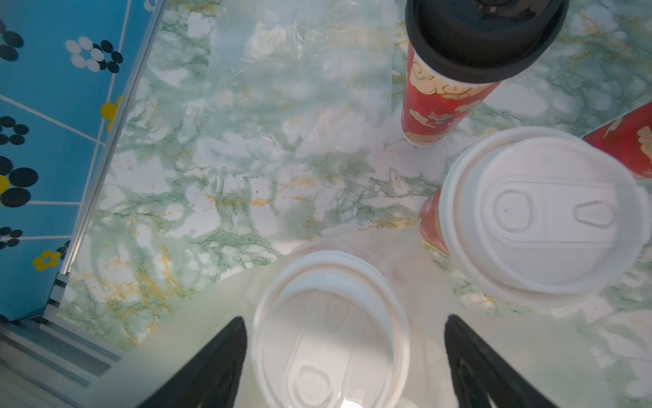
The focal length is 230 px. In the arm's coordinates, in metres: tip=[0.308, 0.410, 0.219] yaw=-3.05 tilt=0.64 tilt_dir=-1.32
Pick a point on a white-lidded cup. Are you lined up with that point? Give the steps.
White-lidded cup: pixel (328, 356)
Where the gripper would land, going straight down: (344, 314)
Gap right in the image: about -0.009 m
Gap up in the image: about -0.019 m
Image right, in the arm's axes = (cos(yaw), sin(yaw)) = (cos(-3.05), sin(-3.05)) = (-0.996, -0.091)
Image up, in the arm's axes = (-sin(yaw), cos(yaw)) = (0.091, -0.996)
Move = gap right * image right + gap up * image up = -0.009 * (-0.996, -0.091) + (-0.019) * (0.091, -0.996) = (0.007, 0.020) m
Target = tip + move = (0.308, 0.410) + (0.007, 0.020) = (0.315, 0.430) m
Distance to move = sqrt(0.007^2 + 0.020^2) = 0.021 m
Lined up (within 0.02 m)? 0.021 >= 0.02, so no
